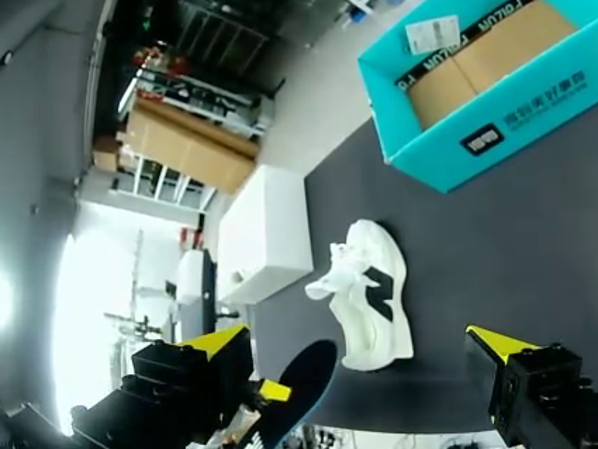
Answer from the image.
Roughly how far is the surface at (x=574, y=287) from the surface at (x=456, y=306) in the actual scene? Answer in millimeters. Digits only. 195
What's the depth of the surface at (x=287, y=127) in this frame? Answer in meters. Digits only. 3.070
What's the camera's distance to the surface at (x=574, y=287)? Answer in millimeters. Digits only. 255
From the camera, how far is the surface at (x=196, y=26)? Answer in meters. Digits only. 3.922
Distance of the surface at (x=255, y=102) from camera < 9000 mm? yep
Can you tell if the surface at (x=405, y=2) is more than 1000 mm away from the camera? yep
